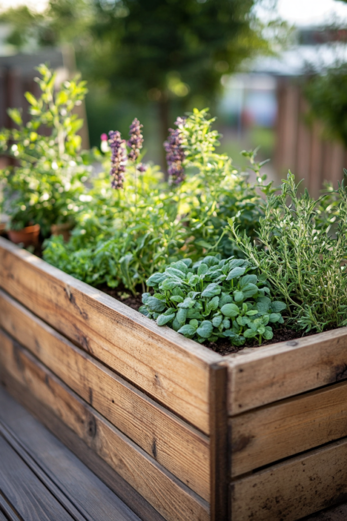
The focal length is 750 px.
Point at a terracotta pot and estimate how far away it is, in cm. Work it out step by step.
Location: (25, 235)
Opposite edges: (8, 237), (38, 234)
Size in the image = sqrt((38 - 8)**2 + (237 - 234)**2) = 30 px
Real size ~ 12.0 cm
Depth = focal length * real size / size in the image = 750 * 12.0 / 30 = 300.0 cm
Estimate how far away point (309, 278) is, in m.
2.10
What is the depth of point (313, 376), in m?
1.94
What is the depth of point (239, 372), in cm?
182.3
